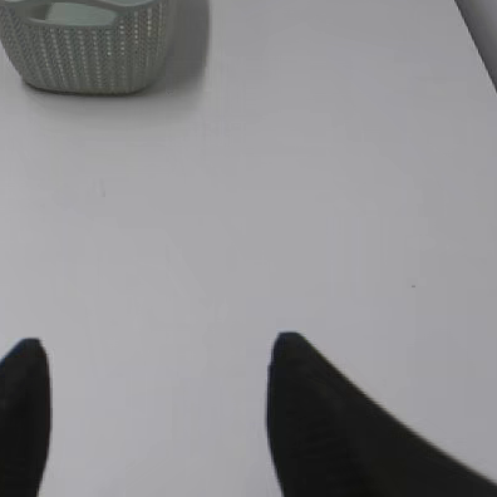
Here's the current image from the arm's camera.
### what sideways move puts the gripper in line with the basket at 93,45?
Left: 1.8 in

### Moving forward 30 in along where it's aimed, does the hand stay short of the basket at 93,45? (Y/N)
N

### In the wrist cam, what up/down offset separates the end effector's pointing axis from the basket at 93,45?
Up: 0.9 in

